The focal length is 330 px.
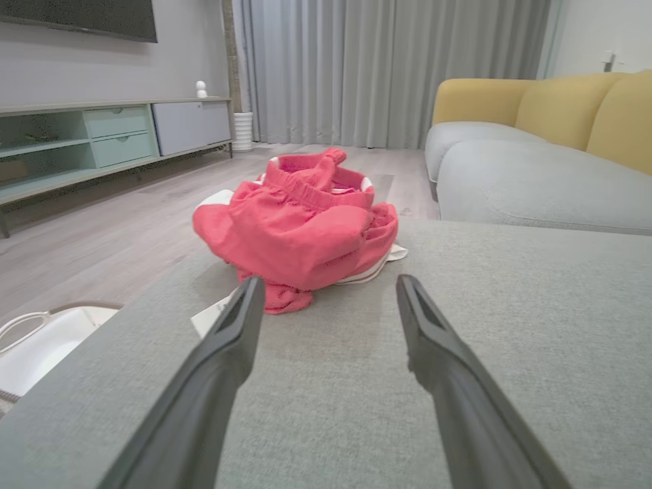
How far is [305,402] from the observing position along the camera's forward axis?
0.206 m

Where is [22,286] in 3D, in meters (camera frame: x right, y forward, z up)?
(-0.969, 1.026, -0.132)

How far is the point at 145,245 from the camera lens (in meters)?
1.312

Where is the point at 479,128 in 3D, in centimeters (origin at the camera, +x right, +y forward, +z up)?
(90.7, 197.5, 69.1)

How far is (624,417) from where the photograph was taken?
18.5 centimetres

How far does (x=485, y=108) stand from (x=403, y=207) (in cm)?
141.7

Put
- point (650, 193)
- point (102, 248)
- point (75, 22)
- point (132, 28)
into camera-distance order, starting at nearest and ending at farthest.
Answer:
point (650, 193)
point (102, 248)
point (75, 22)
point (132, 28)

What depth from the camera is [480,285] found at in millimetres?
308

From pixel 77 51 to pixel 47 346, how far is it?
6.666ft

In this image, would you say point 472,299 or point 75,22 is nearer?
point 472,299

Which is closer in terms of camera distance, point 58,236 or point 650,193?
point 650,193

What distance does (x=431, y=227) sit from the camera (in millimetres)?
452

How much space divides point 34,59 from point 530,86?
10.168ft

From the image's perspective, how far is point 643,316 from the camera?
0.260m

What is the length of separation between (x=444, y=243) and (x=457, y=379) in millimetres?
353

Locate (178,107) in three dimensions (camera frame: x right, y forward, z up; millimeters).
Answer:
(-984, 2239, 913)

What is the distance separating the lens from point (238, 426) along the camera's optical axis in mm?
194

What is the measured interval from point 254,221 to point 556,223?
60.9 cm

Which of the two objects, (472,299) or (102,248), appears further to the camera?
(102,248)

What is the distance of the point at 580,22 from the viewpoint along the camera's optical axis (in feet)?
7.618

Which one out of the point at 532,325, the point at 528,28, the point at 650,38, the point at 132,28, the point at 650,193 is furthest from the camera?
the point at 528,28

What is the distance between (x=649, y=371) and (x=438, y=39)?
374.3 cm

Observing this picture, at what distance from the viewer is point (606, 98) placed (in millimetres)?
1364
